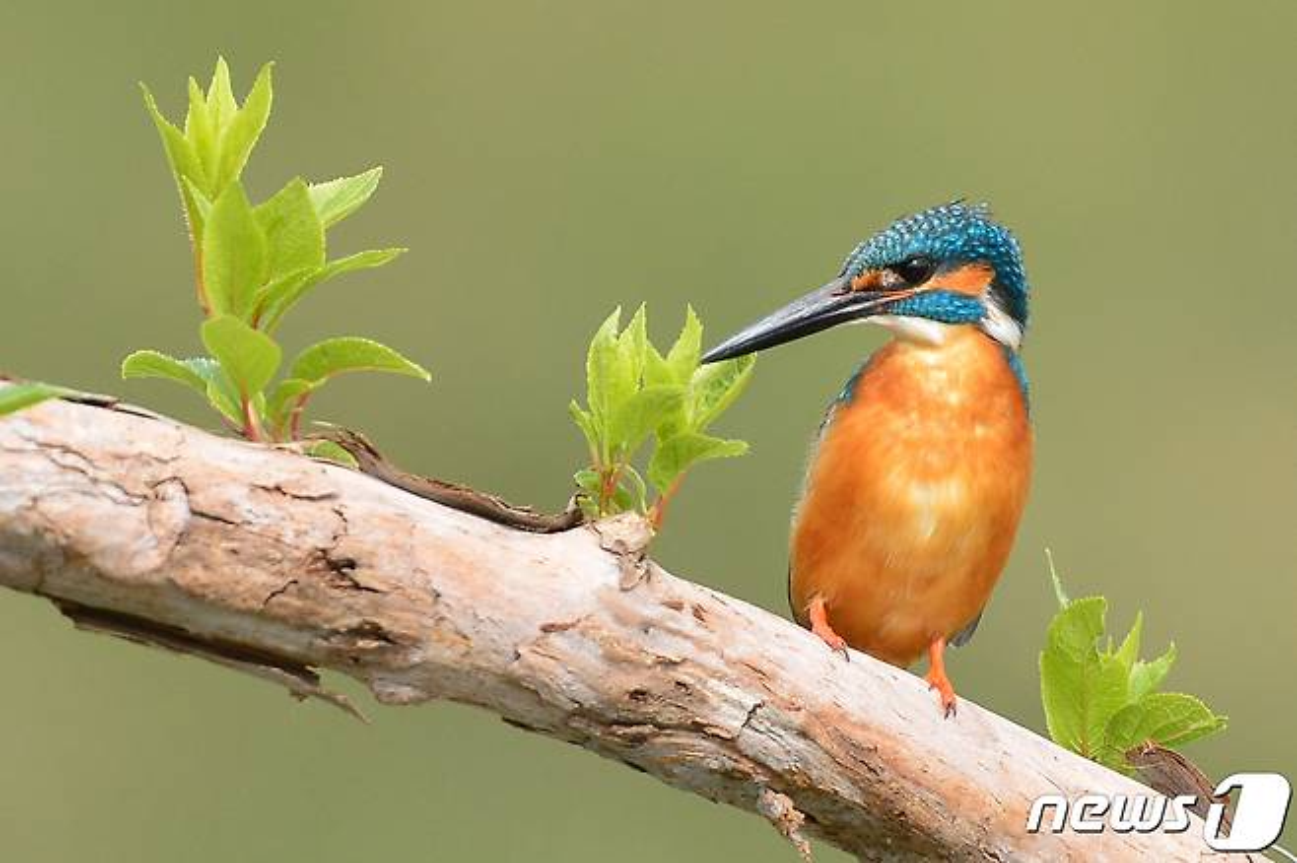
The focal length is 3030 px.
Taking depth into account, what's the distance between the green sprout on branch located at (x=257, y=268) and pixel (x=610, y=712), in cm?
10.9 cm.
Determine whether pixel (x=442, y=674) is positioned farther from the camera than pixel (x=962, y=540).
No.
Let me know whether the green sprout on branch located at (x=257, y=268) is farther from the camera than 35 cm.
Yes.
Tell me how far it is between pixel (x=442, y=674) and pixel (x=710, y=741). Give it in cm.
5.7 cm.
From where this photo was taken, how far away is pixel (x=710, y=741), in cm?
59.2 cm.
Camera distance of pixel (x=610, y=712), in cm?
58.2 cm.
